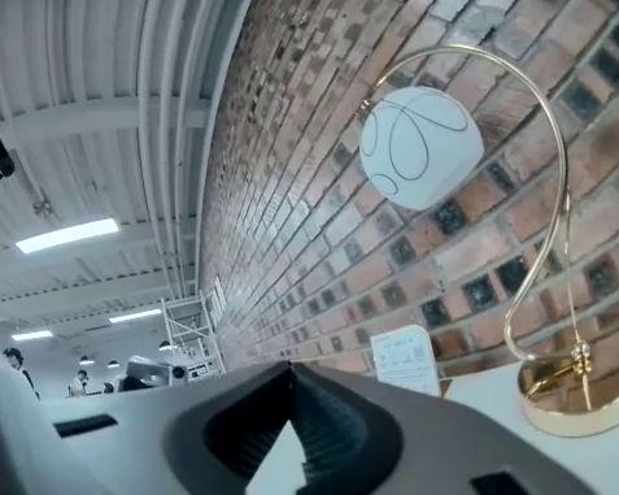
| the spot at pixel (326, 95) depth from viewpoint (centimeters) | 42 |
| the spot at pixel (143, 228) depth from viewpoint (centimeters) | 218 |
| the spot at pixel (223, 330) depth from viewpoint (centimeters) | 186 |
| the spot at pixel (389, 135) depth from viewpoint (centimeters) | 16 |
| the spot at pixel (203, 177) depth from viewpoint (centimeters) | 160 |
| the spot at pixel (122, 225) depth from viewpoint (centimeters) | 201 |
